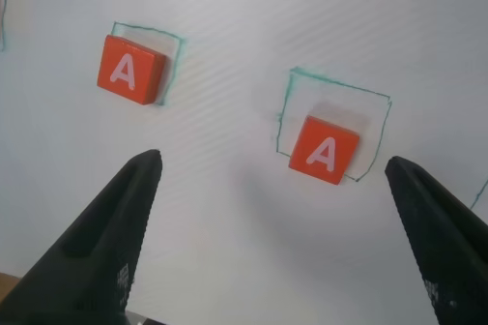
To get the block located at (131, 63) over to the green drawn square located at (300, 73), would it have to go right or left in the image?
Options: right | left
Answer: right
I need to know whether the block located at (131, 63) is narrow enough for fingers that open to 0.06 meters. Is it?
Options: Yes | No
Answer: Yes
